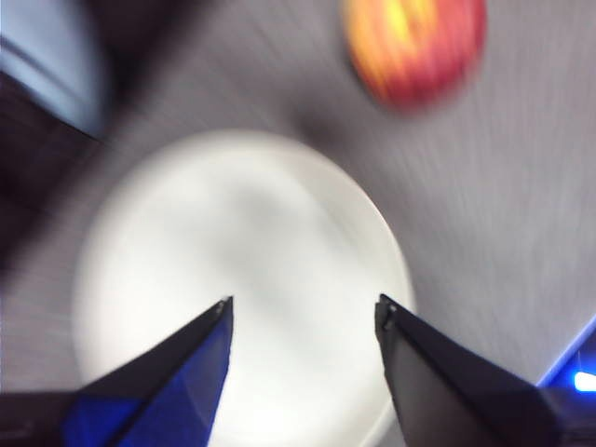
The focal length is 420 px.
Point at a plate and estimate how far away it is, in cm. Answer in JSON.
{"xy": [243, 279], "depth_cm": 27.7}
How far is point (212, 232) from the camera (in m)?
0.29
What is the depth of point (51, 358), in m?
0.32
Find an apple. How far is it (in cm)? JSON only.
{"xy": [414, 43], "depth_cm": 20.5}
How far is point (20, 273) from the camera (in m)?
0.33
